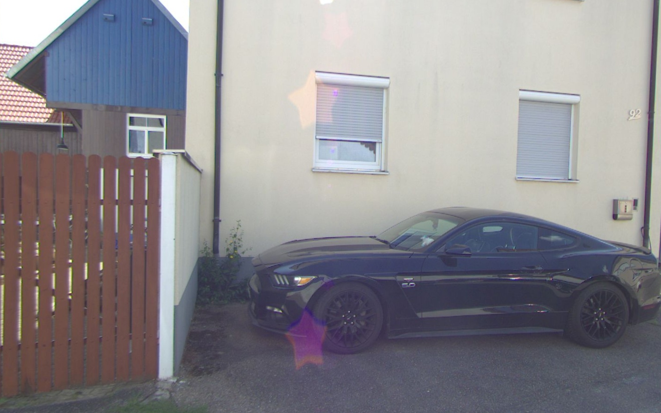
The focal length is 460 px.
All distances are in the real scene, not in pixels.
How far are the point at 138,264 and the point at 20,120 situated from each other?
1920cm

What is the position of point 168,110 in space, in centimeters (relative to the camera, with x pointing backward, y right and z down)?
(-1559, -552, -312)

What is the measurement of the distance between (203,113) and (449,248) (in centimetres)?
382

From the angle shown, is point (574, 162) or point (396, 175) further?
point (574, 162)

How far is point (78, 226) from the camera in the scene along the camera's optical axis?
10.6 feet

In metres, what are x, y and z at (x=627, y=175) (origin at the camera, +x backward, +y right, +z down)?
(-7.93, 5.11, -0.50)

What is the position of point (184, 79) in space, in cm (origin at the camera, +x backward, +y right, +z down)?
(-628, -199, -167)

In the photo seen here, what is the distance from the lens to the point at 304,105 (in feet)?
21.7

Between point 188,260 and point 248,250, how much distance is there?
49.3 inches

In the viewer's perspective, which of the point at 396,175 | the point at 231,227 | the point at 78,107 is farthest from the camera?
the point at 78,107

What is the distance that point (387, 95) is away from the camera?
22.7 feet

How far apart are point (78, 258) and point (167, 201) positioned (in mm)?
714

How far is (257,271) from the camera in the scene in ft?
21.4

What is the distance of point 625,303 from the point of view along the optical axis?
16.2 feet

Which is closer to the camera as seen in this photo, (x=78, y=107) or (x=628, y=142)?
(x=628, y=142)

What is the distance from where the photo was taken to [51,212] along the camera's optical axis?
3.18m

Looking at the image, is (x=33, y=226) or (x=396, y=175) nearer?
(x=33, y=226)

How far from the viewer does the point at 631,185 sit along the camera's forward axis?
7.96 meters

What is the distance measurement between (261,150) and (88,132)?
11028mm

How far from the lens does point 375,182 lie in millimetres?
6905

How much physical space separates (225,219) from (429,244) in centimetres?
316

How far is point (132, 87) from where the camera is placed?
1527cm

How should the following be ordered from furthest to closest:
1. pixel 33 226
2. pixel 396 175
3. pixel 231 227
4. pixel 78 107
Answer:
1. pixel 78 107
2. pixel 396 175
3. pixel 231 227
4. pixel 33 226
